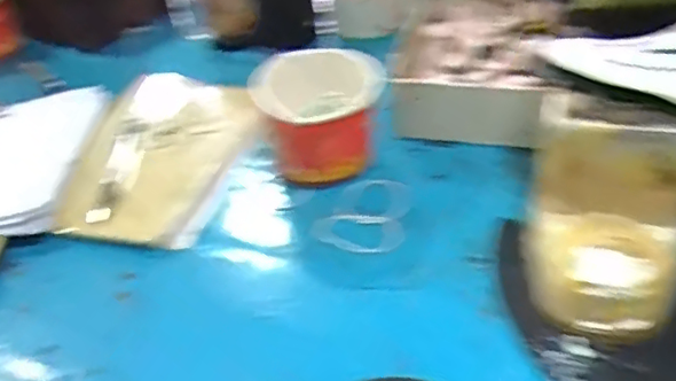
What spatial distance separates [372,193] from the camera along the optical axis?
22.85 inches

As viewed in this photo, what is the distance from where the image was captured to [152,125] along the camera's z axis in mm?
686

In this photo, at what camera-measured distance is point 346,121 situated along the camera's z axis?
58.4 cm

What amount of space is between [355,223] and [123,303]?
19.5 cm

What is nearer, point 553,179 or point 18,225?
point 553,179

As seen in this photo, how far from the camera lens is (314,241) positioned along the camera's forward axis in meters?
0.539

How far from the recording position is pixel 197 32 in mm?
826

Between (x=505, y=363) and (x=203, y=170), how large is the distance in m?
0.334

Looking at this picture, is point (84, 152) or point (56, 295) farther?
point (84, 152)

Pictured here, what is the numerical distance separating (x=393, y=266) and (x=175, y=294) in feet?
0.562

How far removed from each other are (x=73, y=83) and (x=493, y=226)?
0.531 m

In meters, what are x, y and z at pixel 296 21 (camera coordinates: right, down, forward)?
(-0.053, -0.214, 0.852)

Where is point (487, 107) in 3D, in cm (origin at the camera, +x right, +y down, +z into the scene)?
(13.8, -7.6, 61.8)

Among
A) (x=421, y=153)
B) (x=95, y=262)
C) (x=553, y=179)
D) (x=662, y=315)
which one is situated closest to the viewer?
(x=662, y=315)

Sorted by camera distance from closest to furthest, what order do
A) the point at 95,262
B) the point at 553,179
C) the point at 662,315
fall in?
1. the point at 662,315
2. the point at 553,179
3. the point at 95,262

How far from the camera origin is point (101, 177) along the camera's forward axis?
0.620 m

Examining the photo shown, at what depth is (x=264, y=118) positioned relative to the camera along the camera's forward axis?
59.3cm

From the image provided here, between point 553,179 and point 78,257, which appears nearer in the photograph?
point 553,179

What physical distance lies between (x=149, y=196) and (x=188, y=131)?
10.2 centimetres

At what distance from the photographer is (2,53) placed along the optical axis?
2.990 feet

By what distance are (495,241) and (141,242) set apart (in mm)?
291

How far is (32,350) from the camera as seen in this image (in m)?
0.490

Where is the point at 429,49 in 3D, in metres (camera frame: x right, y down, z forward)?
(0.094, -0.145, 0.693)
